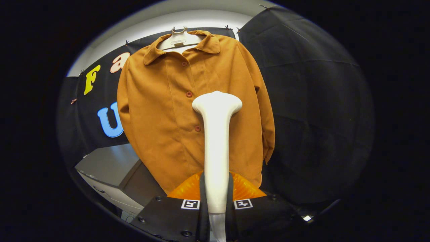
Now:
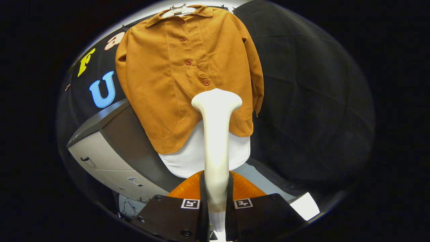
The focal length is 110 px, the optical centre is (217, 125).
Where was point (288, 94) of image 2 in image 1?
[298, 134]
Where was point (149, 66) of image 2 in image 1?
[156, 127]
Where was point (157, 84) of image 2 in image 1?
[167, 149]
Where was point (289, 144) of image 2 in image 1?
[298, 180]
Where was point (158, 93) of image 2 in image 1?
[168, 157]
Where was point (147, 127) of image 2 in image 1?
[160, 183]
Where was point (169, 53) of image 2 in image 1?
[176, 115]
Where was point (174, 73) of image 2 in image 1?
[183, 138]
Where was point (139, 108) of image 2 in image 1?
[151, 168]
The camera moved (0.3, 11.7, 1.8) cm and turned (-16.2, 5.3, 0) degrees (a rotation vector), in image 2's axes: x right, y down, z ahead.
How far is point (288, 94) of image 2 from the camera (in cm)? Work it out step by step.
In image 1: (298, 134)
Lens distortion: too large to triangulate
Depth ≈ 52.7 cm
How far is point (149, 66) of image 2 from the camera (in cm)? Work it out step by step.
In image 1: (156, 127)
Lens distortion: too large to triangulate
Depth ≈ 20.8 cm
